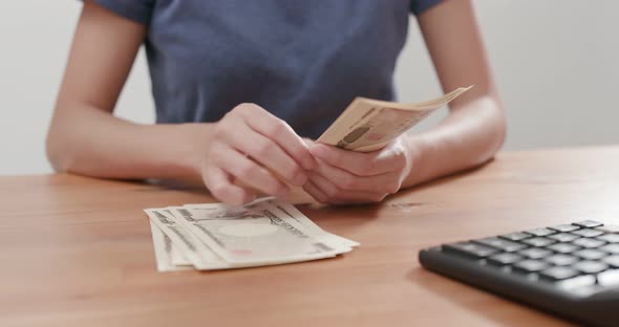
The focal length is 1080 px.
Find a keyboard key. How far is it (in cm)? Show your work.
Pixel: (470, 249)
Opposite edges: (443, 246), (496, 252)
Size in the image = sqrt((496 - 443)^2 + (252 - 246)^2) = 53 px
Real size: about 3.8 cm
Depth = focal length * real size / size in the image = 1080 * 3.8 / 53 = 77.4 cm
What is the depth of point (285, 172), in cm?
92.2
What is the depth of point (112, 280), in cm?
76.9
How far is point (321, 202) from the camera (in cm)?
99.2
